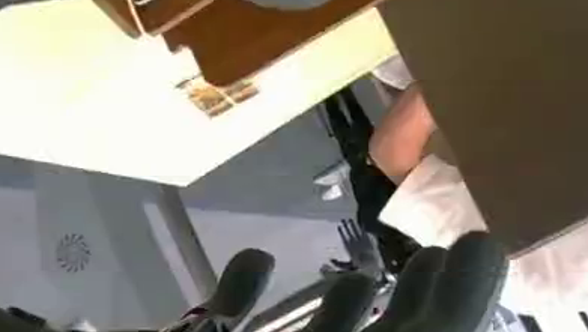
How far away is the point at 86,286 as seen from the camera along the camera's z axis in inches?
60.15

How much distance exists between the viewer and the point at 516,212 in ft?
0.995

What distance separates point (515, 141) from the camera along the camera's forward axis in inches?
12.51

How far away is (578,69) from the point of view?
1.041 feet

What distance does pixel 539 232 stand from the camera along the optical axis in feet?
0.965

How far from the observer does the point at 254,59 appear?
255mm

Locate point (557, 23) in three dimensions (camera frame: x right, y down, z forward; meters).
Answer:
(0.137, -0.074, 0.333)

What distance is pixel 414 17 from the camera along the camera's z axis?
0.375 meters

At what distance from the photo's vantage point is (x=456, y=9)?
36.4cm

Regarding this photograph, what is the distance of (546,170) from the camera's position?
11.98 inches

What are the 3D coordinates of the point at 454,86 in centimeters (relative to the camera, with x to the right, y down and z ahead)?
(8.7, -4.2, 34.6)
